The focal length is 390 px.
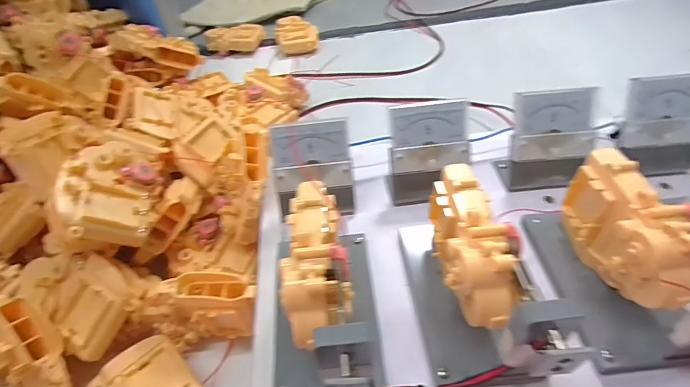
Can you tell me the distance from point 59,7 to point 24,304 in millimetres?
365

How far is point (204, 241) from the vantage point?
1.235ft

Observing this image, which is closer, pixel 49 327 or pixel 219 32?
pixel 49 327

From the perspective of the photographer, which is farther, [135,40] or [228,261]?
[135,40]

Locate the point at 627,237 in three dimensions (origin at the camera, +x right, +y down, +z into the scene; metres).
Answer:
(0.161, 0.025, 0.228)

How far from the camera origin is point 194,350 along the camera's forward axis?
33.5 centimetres

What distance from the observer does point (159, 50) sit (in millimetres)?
487

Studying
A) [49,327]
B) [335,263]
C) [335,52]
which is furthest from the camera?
[335,52]

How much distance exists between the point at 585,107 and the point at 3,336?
0.46 m

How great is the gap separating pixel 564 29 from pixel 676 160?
0.44 meters

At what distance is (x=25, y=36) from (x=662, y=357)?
647 millimetres

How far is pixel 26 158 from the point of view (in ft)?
1.07

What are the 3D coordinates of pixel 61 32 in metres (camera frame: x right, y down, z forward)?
(-0.326, -0.186, 0.445)

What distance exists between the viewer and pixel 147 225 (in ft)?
1.06

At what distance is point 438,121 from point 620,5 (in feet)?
2.07

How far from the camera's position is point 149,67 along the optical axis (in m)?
0.51

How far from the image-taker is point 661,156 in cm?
34.0

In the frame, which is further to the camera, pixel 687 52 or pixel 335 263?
pixel 687 52

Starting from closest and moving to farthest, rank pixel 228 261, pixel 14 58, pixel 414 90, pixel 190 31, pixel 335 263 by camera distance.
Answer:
pixel 335 263, pixel 228 261, pixel 14 58, pixel 414 90, pixel 190 31

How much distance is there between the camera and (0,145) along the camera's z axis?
31.6 centimetres

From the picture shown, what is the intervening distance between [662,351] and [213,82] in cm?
51.0

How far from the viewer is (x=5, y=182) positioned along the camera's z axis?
39.1 cm

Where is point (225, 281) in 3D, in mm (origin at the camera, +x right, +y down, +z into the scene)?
(-92, 68, 301)
